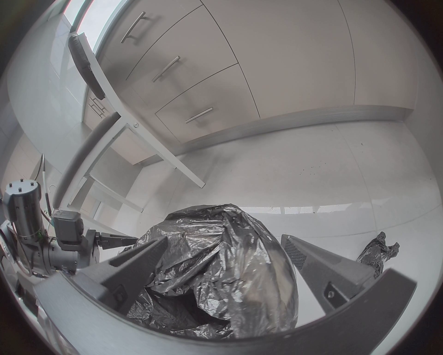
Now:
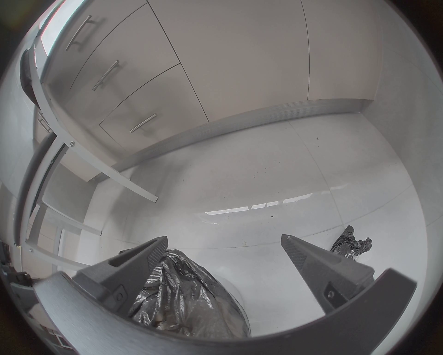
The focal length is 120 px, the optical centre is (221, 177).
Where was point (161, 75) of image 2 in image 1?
[219, 73]
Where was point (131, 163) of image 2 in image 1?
[180, 151]
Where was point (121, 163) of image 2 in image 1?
[172, 150]
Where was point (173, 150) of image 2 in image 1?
[221, 143]
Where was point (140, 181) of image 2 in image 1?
[187, 168]
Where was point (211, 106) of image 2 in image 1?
[264, 105]
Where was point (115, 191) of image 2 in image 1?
[162, 175]
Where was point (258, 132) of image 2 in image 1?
[306, 133]
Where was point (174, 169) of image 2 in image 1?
[222, 160]
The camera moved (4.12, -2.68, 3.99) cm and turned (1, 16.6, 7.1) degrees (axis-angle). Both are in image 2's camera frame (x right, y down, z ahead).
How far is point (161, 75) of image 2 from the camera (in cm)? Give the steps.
In image 1: (219, 73)
Lens distortion: too large to triangulate
Depth by eye ≈ 26.8 cm
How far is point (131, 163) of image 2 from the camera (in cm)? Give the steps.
In image 1: (180, 151)
Lens distortion: too large to triangulate
Depth by eye ≈ 67.2 cm
